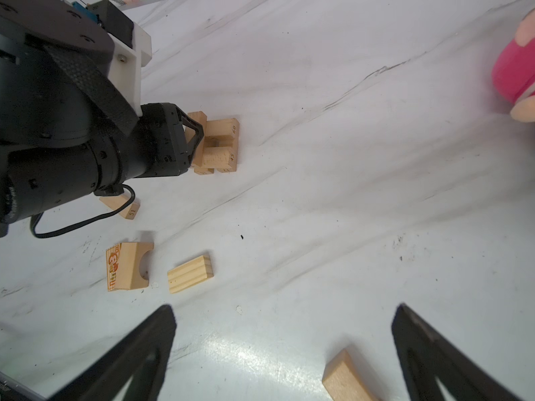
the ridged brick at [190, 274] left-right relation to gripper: Left.
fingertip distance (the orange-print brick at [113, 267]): 355 mm.
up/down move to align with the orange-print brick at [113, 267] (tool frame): 162 mm down.
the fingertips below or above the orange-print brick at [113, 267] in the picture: Below.
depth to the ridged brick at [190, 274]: 297 mm.
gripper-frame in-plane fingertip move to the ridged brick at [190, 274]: 119 mm left, 140 mm down.
